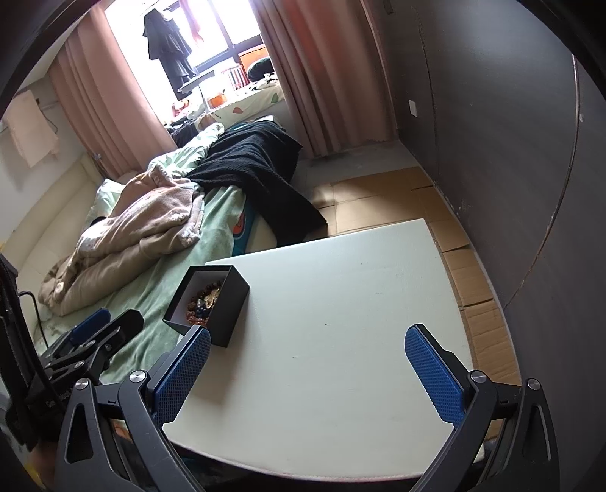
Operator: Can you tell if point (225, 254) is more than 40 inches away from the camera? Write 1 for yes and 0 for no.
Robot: 0
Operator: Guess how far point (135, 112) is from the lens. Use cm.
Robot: Approximately 119.3 centimeters
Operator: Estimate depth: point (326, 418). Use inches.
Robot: Approximately 8.5 inches
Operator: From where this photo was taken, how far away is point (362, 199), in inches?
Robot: Approximately 45.7 inches
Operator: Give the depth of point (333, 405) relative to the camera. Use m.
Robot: Approximately 0.225 meters
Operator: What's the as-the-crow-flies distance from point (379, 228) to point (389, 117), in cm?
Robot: Approximately 140.4 centimeters
